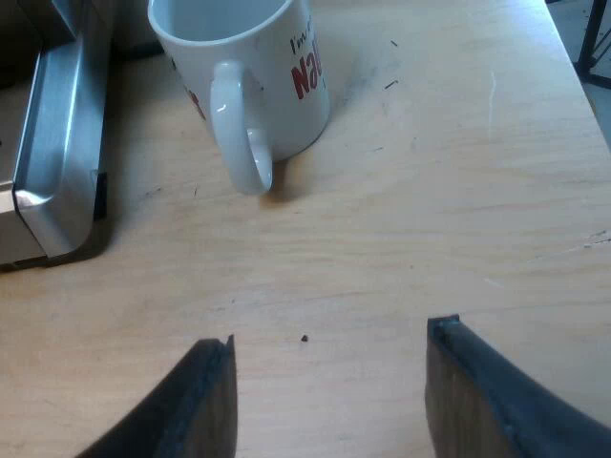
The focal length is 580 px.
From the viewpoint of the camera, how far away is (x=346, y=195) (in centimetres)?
33.0

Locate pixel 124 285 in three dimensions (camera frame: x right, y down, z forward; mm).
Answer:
(-106, 26, 328)

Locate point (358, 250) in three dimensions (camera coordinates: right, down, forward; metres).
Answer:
(0.024, 0.006, 0.310)

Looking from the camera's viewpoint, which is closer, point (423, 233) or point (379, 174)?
point (423, 233)

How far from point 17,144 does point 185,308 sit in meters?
0.127

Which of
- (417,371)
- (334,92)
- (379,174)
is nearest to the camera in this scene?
(417,371)

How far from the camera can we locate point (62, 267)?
34.2 centimetres

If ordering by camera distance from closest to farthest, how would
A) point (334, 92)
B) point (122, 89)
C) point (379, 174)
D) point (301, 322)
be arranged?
1. point (301, 322)
2. point (379, 174)
3. point (334, 92)
4. point (122, 89)

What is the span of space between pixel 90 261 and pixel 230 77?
0.142m

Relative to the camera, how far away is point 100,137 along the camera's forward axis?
0.357 m

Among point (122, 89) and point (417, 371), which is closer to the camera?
point (417, 371)

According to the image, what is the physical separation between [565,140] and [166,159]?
236 mm

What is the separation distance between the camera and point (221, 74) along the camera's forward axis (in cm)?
28.0

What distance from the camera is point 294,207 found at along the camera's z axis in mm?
333

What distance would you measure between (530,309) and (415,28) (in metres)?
0.208

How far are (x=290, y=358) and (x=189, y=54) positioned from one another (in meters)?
0.156

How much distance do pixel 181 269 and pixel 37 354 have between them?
88 mm

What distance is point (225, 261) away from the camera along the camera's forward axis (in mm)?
323

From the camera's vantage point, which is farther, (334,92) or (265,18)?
(334,92)

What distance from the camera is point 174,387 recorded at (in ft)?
0.318

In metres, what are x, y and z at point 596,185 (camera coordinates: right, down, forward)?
(0.145, -0.028, 0.303)

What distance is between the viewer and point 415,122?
34.7cm

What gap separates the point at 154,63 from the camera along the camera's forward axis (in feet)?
1.374
